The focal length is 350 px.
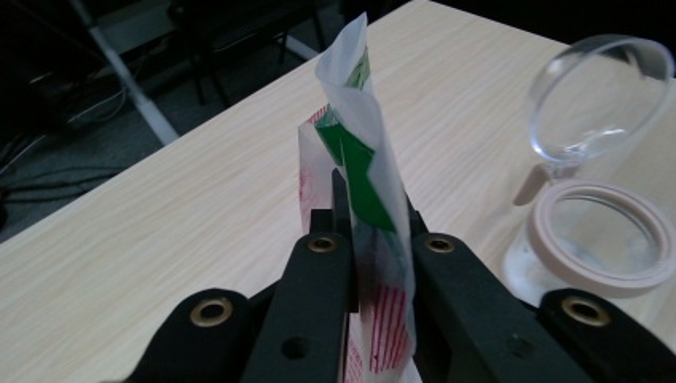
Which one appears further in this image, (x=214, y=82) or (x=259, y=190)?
(x=214, y=82)

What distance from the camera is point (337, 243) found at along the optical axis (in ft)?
0.249

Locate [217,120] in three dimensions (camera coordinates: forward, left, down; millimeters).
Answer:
(470, 164, -97)

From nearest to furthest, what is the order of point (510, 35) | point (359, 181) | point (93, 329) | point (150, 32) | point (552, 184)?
point (359, 181) < point (552, 184) < point (93, 329) < point (510, 35) < point (150, 32)

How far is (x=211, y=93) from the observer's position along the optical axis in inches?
62.78

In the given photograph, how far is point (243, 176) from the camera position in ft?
1.318

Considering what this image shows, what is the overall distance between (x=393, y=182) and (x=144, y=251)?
0.355m

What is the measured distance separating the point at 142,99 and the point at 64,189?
0.485 m

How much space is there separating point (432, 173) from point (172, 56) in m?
1.893

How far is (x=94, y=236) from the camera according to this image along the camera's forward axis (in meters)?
0.372

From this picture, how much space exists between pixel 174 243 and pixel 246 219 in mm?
77

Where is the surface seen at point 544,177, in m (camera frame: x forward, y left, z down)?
(0.266, -0.160, -0.011)

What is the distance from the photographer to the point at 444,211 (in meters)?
0.344

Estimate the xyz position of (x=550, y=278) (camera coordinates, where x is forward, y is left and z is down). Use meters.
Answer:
(0.222, -0.137, 0.056)

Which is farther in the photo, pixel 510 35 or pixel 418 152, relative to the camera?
pixel 510 35

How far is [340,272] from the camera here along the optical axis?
0.219 feet

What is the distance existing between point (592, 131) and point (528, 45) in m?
0.331

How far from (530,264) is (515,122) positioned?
0.231 m

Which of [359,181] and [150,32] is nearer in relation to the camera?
[359,181]

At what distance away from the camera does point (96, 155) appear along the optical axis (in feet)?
4.709

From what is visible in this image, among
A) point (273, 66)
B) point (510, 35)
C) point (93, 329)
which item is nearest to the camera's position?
point (93, 329)

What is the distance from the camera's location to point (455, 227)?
1.089 feet

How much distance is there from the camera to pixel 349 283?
0.067 meters
